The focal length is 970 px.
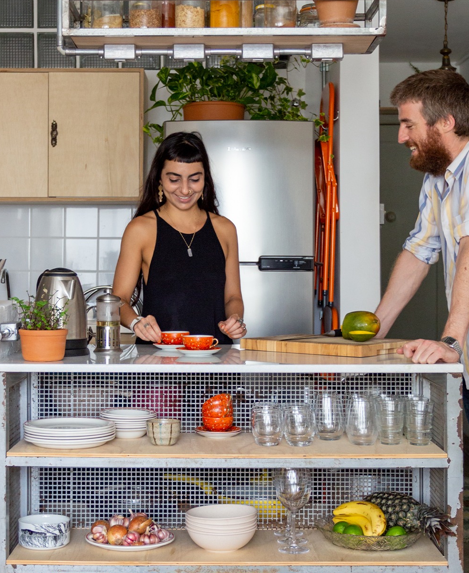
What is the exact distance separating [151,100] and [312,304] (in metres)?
1.34

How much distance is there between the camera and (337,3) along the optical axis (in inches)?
124

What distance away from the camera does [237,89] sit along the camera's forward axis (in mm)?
4839

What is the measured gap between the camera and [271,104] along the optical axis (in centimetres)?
503

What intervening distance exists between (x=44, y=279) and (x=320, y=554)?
1167 mm

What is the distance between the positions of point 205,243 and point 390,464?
1.40 meters

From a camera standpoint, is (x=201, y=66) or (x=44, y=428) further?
(x=201, y=66)

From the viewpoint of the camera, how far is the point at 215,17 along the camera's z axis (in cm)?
322

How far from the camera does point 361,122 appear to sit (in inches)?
187

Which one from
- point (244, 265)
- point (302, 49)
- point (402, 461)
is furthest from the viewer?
point (244, 265)

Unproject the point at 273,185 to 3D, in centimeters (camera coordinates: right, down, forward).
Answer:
(19, -48, 469)

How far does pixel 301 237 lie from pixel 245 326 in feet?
3.67

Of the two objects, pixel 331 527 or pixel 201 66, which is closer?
pixel 331 527

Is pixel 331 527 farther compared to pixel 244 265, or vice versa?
pixel 244 265

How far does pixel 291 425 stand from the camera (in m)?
2.65

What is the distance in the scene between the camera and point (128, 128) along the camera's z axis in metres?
4.87

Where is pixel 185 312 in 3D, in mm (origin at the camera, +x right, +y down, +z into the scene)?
(-185, 102, 3710)

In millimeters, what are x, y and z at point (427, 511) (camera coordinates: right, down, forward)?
(545, 633, 2691)

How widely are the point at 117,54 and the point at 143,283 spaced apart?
35.2 inches

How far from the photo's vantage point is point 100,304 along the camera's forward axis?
3001 mm

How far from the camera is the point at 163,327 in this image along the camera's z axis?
375 cm

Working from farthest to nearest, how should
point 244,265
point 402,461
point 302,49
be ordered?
point 244,265 > point 302,49 > point 402,461

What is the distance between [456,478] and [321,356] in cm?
50
